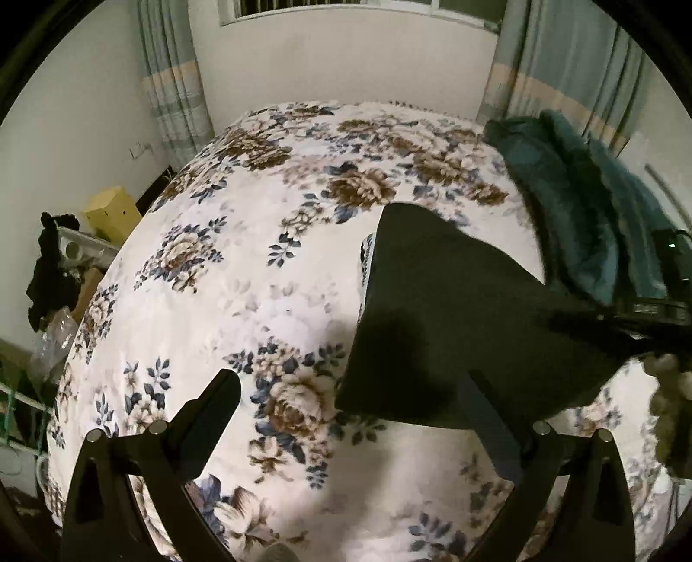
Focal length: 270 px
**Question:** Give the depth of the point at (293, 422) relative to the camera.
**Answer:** about 0.32 metres

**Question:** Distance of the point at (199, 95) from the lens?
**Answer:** about 1.02 metres

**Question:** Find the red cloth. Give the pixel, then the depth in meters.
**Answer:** not in the image

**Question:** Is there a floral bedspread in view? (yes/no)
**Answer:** yes

